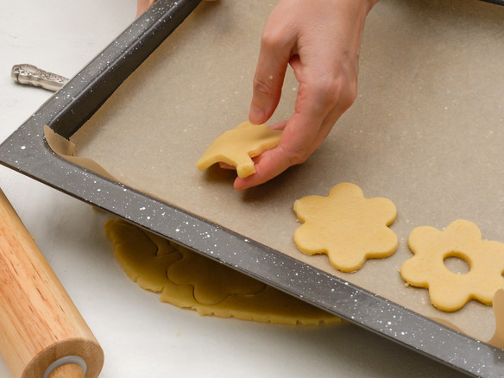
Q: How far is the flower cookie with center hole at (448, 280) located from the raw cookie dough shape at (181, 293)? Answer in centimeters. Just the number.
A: 18.4
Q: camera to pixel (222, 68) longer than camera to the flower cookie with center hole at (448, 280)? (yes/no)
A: Yes.
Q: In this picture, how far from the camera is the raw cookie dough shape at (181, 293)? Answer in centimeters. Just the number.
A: 77.5
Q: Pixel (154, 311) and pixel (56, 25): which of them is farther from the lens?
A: pixel (56, 25)
